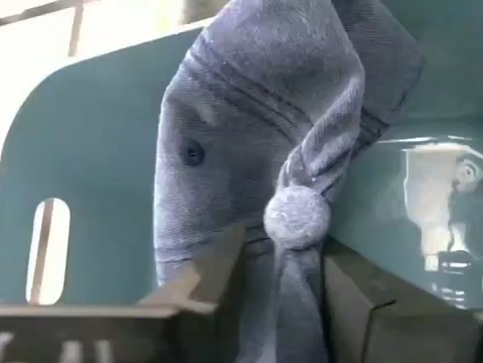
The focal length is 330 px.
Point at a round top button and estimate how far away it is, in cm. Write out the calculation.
Location: (296, 214)
Edge pixels: (265, 214), (329, 220)
Size in the image = sqrt((329 - 265)**2 + (220 - 214)**2) = 64 px
Real size ~ 1.6 cm
Distance from the camera = focal length * real size / size in the image = 330 * 1.6 / 64 = 8.2 cm
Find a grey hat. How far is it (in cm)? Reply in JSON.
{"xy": [257, 120], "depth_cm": 9.9}
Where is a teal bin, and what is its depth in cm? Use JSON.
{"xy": [97, 172], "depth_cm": 19.8}
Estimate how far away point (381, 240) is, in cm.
19.3
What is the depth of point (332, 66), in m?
0.090
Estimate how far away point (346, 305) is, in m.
0.069
